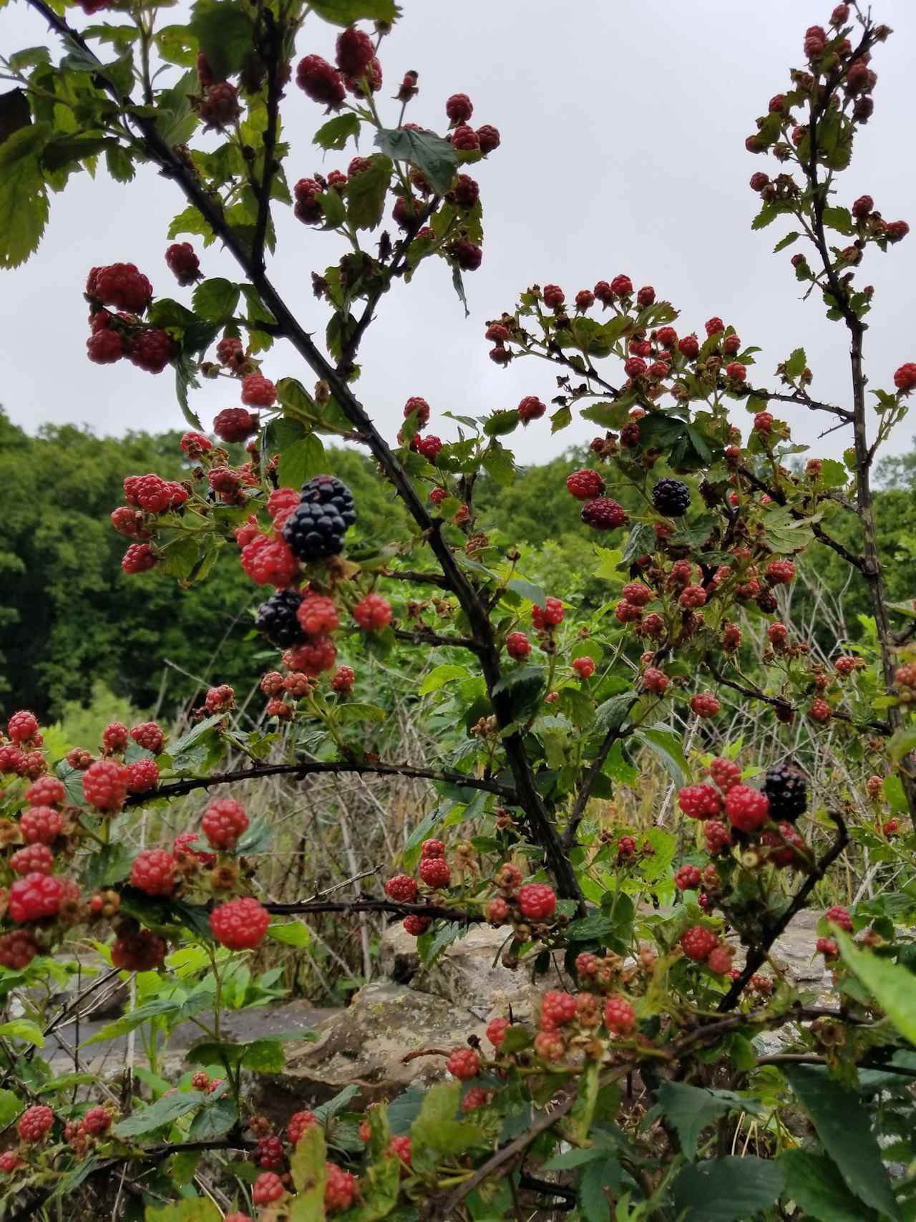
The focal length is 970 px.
the green leaf located at 136,1019 or the ripe black blackberry located at 320,518 nearer to camera Answer: The ripe black blackberry sits closer.
the point at 656,559 or the point at 232,21 nearer to camera Answer: The point at 232,21 sits closer.
the serrated leaf located at 159,1113 or the point at 73,855 nearer to camera Answer: The point at 73,855 sits closer.
Estimate how far from the lens the point at 668,510 is. Answer: 334 millimeters.
